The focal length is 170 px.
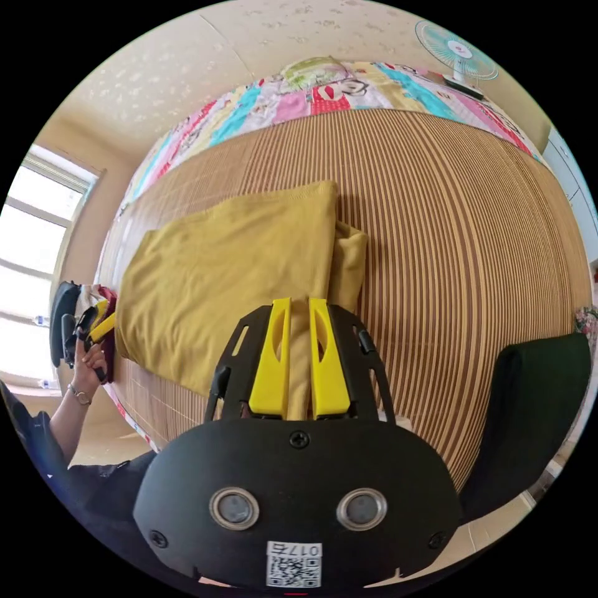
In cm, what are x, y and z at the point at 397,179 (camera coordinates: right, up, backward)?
(15.4, 19.4, -20.3)

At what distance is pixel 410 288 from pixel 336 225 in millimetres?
119

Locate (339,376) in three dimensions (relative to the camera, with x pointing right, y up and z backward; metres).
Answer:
(0.018, -0.031, -0.070)

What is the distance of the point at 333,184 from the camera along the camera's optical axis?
202 millimetres

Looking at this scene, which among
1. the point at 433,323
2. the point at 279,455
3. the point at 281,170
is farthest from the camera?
the point at 281,170

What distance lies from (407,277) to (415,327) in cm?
6.1

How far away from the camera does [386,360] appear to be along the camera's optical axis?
0.179m

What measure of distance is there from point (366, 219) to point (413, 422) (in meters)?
0.269

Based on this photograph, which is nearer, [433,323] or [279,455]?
[279,455]

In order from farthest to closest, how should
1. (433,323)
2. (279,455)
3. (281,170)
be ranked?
1. (281,170)
2. (433,323)
3. (279,455)

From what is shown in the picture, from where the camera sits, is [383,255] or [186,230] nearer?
[383,255]

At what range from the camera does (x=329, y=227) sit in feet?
0.617

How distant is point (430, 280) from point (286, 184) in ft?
0.878

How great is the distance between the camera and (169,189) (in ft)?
1.318

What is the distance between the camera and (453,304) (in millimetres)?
165

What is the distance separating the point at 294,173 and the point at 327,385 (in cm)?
32.7

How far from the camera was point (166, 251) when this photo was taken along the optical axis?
11.56 inches

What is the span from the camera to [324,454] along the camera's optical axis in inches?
1.56

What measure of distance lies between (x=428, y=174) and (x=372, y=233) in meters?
0.167

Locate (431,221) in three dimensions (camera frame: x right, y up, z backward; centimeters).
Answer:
(18.6, 11.4, -18.3)

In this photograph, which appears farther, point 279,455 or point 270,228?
point 270,228

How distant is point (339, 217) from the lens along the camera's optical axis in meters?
0.222

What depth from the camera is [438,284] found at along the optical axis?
17.4 cm
